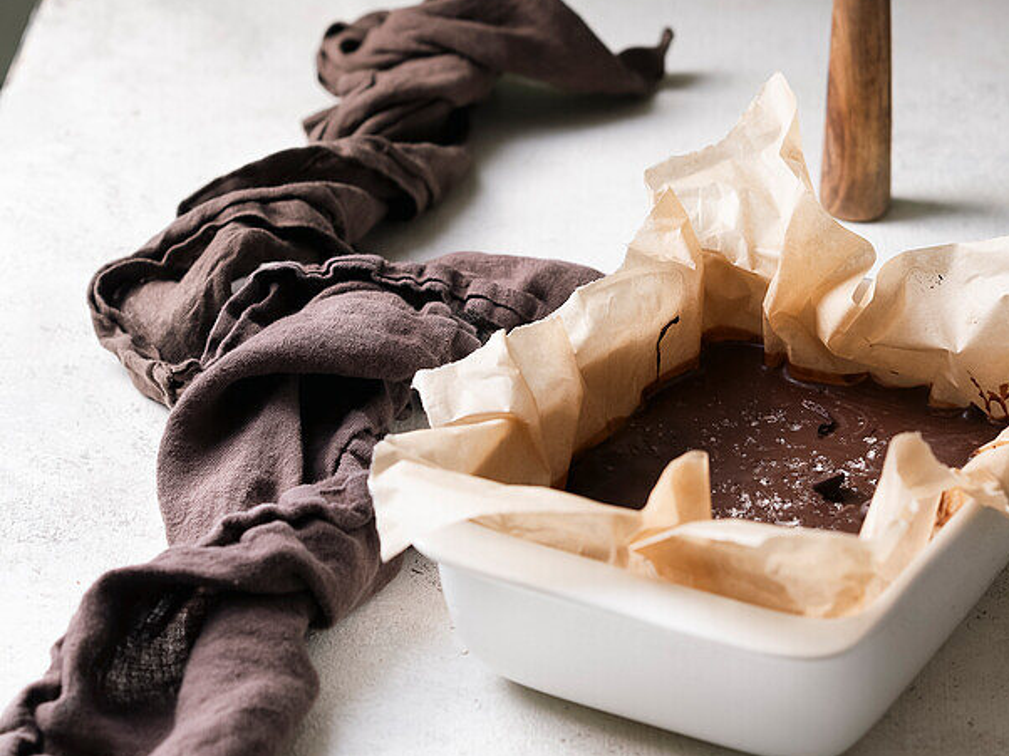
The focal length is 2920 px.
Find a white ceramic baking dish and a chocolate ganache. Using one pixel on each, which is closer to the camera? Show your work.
White ceramic baking dish: pixel (713, 636), depth ≈ 87.4 cm
Chocolate ganache: pixel (771, 440), depth ≈ 99.0 cm
Depths: 87.4 < 99.0
Closer: white ceramic baking dish
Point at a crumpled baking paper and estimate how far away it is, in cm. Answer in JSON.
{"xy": [803, 314], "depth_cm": 102.3}
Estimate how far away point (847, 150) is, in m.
1.20
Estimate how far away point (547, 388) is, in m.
0.96
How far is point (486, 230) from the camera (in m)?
1.20
